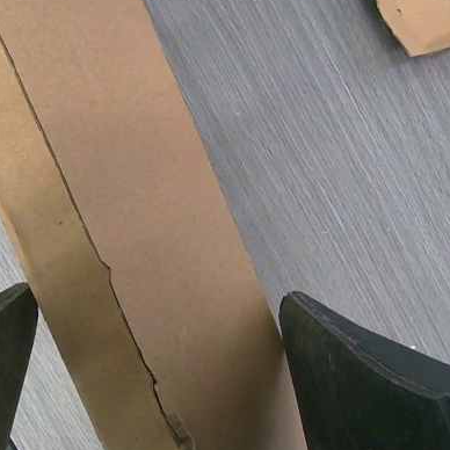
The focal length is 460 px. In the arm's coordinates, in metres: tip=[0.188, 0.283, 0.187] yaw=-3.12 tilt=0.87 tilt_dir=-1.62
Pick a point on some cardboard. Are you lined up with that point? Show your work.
Cardboard: at (45, 56)
Where the gripper would land, going straight down: (156, 296)
Error right in the image ≈ -0.032 m
Error up in the image ≈ 0.065 m
Image right, in the arm's axes = (cos(yaw), sin(yaw)) = (cos(-3.12), sin(-3.12)) = (-1.000, -0.022)
Image up, in the arm's axes = (-sin(yaw), cos(yaw)) = (0.022, -1.000)
Move = error right * image right + error up * image up = -0.032 * (-1.000, -0.022) + 0.065 * (0.022, -1.000) = (0.033, -0.064) m
Goal = tip + move = (0.188, 0.283) + (0.033, -0.064) = (0.221, 0.219) m
Distance to move = sqrt(0.033^2 + (-0.064)^2) = 0.072 m
Lined up (within 0.02 m)? 0.072 >= 0.02, so no
